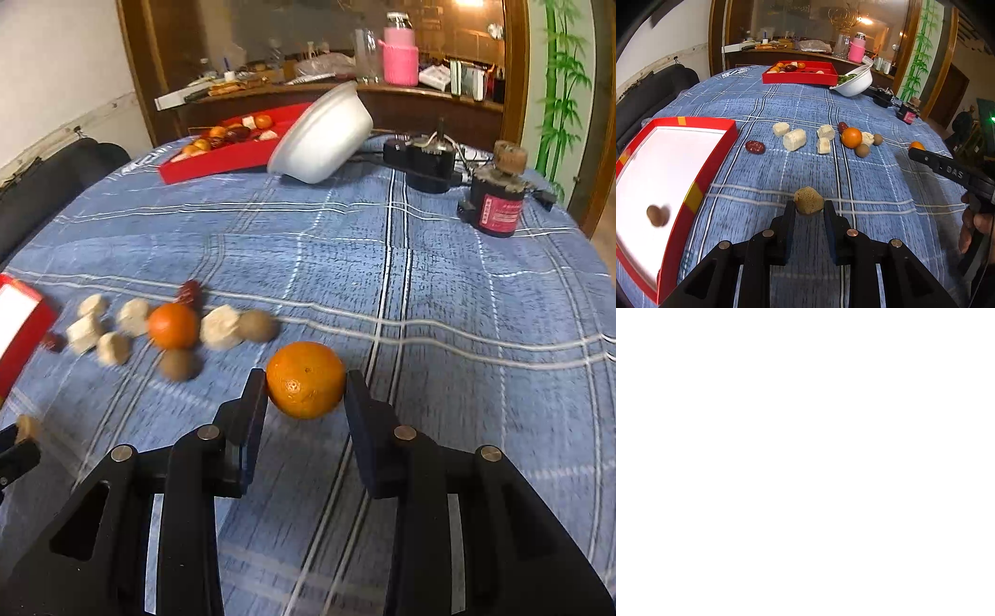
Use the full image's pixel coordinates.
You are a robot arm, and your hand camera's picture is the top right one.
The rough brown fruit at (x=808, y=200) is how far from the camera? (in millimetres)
Around 119 millimetres
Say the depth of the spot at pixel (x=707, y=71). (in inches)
Around 36.7 inches
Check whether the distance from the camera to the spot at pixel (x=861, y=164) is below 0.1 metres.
No
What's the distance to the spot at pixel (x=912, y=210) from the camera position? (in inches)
Around 6.3 inches
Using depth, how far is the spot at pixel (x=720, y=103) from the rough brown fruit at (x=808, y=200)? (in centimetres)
Around 29.5 centimetres
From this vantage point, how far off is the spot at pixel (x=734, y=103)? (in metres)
Around 0.266 metres
